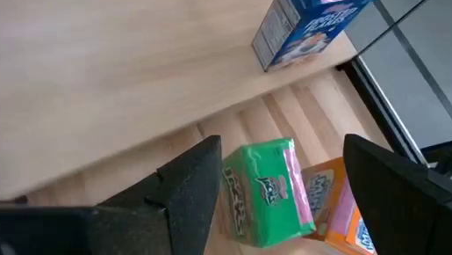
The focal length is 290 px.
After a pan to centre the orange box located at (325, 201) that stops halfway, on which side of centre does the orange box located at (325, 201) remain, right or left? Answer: Right.
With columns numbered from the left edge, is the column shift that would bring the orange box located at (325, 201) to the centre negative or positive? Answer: Negative.
